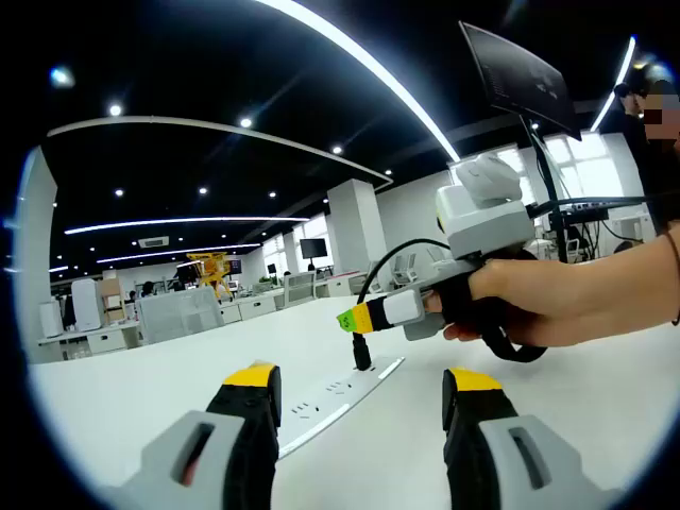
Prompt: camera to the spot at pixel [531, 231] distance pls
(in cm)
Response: 12.6 centimetres

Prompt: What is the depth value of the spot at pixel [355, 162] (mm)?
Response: 4003 millimetres

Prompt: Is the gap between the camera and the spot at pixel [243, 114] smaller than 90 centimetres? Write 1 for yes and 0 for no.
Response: 0

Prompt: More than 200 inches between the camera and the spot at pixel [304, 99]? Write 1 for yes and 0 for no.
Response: 0

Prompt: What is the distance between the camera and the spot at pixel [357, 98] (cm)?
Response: 234.3 centimetres

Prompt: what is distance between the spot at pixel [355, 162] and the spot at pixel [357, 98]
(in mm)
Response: 1673 millimetres

